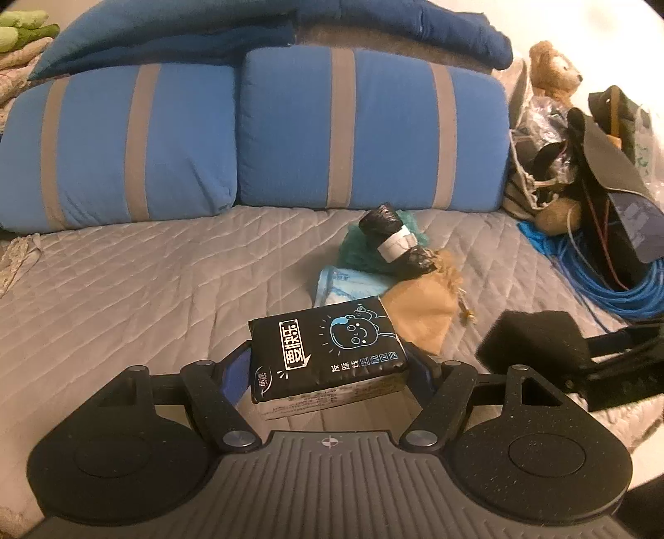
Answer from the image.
camera distance: point (538, 224) less than point (127, 280)? Answer in JSON.
Answer:
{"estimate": false}
Give me the depth of point (259, 35). Give it in centimeters. Answer in JSON.
Answer:
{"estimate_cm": 43.0}
is point (225, 315) nearer to camera compared to point (530, 115)
Answer in JSON.
Answer:
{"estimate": true}
Tell me how far it is between point (259, 35) and point (396, 153). Give it in centimeters. Answer in JSON.
Answer:
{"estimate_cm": 34.6}
